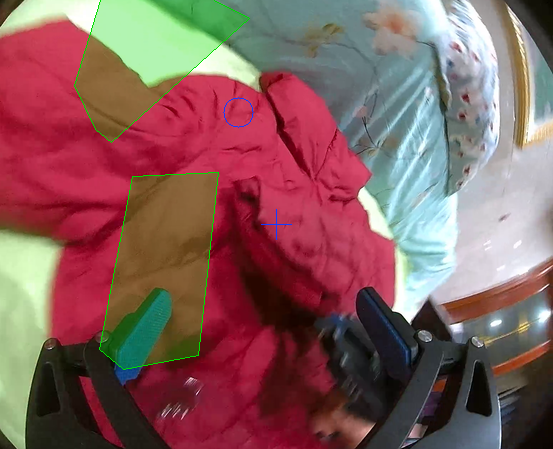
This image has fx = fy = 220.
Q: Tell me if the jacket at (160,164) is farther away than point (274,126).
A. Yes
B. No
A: B
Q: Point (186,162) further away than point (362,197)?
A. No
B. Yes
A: A
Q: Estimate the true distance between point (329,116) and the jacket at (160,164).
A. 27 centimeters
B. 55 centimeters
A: A
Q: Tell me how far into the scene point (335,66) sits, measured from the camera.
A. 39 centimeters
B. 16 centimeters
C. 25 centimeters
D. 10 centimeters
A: C
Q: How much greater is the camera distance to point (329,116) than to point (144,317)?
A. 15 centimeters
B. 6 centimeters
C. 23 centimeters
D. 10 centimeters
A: C
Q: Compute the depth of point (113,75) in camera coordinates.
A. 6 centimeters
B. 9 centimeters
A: B
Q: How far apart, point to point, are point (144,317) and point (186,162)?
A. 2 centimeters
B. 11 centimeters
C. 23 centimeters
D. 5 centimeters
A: B
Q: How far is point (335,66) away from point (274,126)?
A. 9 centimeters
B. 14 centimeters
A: B
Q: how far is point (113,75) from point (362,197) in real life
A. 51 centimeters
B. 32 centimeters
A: A
